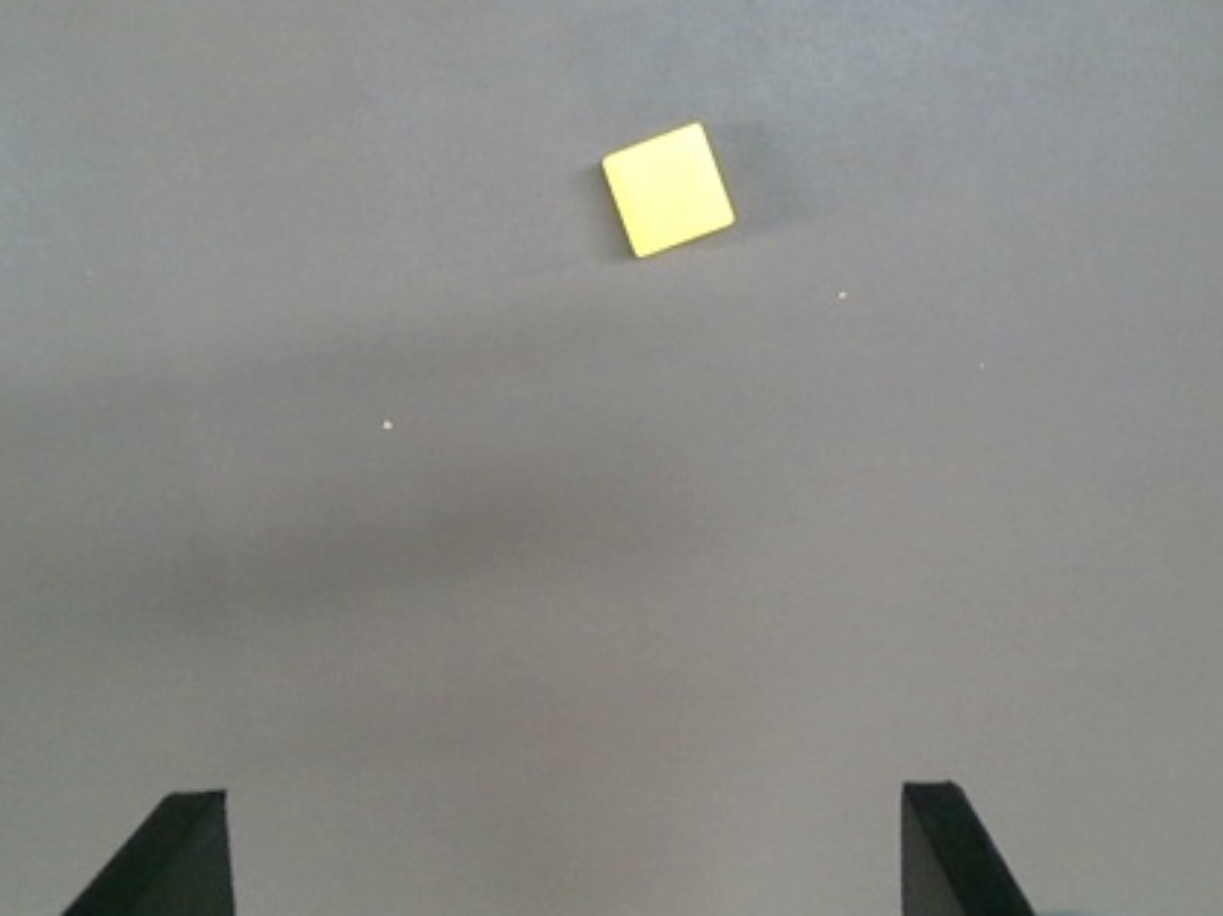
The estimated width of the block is 2 inches.
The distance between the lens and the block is 21 inches.
